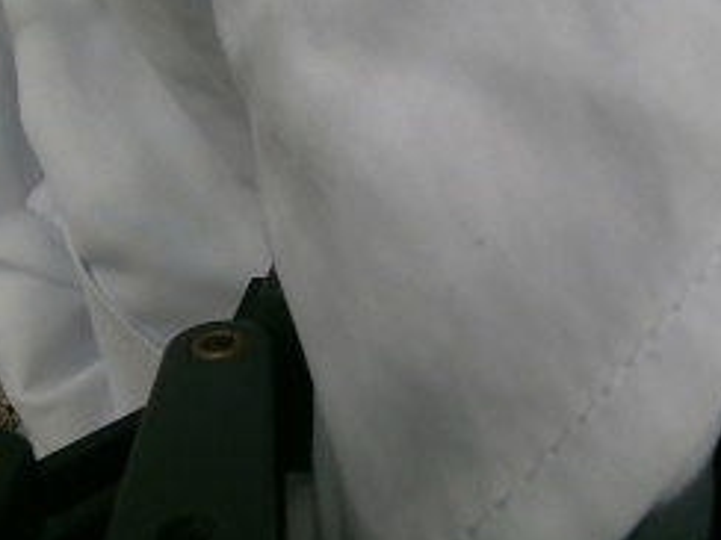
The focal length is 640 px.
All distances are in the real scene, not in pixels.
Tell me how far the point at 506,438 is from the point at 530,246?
0.057ft

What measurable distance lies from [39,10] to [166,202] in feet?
0.134

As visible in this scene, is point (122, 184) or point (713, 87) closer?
point (713, 87)

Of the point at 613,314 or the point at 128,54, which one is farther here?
the point at 128,54

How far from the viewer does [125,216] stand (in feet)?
0.378

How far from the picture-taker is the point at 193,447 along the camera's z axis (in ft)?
0.201

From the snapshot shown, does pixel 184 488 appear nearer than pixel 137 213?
Yes

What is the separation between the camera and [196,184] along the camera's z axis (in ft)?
0.375

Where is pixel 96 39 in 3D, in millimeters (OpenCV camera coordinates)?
(-46, -40, 114)

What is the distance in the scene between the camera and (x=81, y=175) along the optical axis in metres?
0.115

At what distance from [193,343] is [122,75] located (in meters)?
0.059

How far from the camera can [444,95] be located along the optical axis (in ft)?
0.194

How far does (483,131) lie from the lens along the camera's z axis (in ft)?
0.189

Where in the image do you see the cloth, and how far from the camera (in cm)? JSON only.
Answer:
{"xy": [557, 187], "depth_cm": 5.5}

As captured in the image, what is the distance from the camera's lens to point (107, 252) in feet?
0.389

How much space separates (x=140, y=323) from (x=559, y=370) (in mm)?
93

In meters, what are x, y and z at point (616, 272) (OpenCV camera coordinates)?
(0.022, 0.000, 0.054)

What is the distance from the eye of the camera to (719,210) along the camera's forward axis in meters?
0.053
